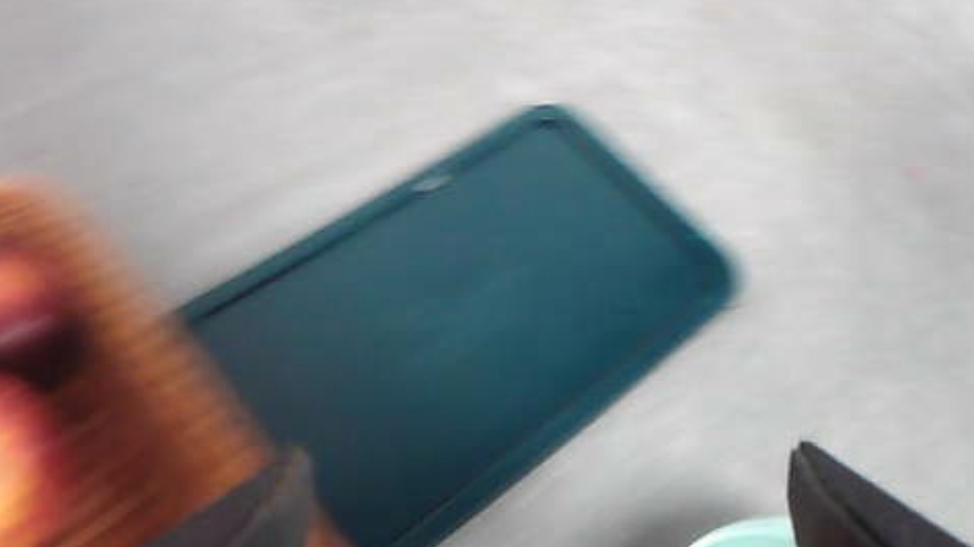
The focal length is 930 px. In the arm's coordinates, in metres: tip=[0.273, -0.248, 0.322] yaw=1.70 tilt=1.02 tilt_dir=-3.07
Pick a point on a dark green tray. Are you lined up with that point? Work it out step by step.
Dark green tray: pixel (448, 330)
Going straight down, the gripper lands: below the picture
Gap right in the picture ≈ -0.025 m
Gap up in the picture ≈ 0.200 m
Picture right, in the arm's axes = (cos(yaw), sin(yaw)) = (cos(1.70), sin(1.70)) = (-0.129, 0.992)
Picture up, in the arm's axes = (-sin(yaw), cos(yaw)) = (-0.992, -0.129)
Move = gap right × picture right + gap up × picture up = -0.025 × (-0.129, 0.992) + 0.200 × (-0.992, -0.129) = (-0.195, -0.051) m
Target = tip + move = (0.273, -0.248) + (-0.195, -0.051) = (0.078, -0.299) m
Length of the move = √((-0.195)² + (-0.051)²) = 0.202 m
Lined up (within 0.02 m)? 0.202 ≥ 0.02, so no
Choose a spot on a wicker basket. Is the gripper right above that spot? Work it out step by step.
Wicker basket: pixel (157, 434)
Going straight down, the gripper lands: below the picture
Gap right in the picture ≈ -0.142 m
Gap up in the picture ≈ 0.125 m
Picture right, in the arm's axes = (cos(yaw), sin(yaw)) = (cos(1.70), sin(1.70)) = (-0.129, 0.992)
Picture up, in the arm's axes = (-sin(yaw), cos(yaw)) = (-0.992, -0.129)
Move = gap right × picture right + gap up × picture up = -0.142 × (-0.129, 0.992) + 0.125 × (-0.992, -0.129) = (-0.106, -0.157) m
Target = tip + move = (0.273, -0.248) + (-0.106, -0.157) = (0.167, -0.405) m
Length of the move = √((-0.106)² + (-0.157)²) = 0.189 m
Lined up (within 0.02 m)? 0.189 ≥ 0.02, so no
